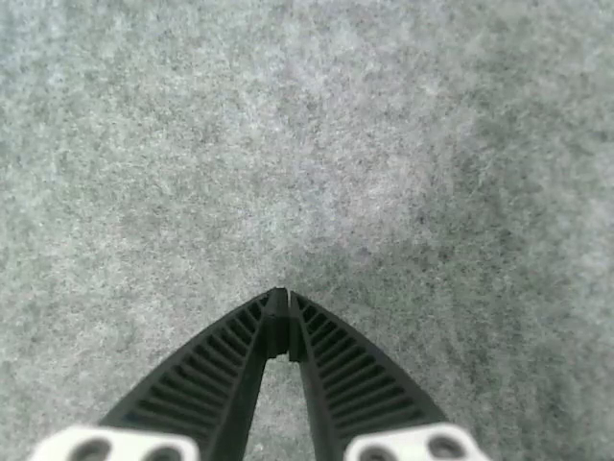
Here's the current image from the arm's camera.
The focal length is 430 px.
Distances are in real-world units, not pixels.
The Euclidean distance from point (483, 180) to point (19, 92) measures 15.7 cm.
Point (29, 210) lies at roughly 14.3 cm from the camera.
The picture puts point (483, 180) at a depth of 13.4 cm.
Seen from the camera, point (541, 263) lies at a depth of 13.0 cm.
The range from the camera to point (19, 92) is 14.8 cm.
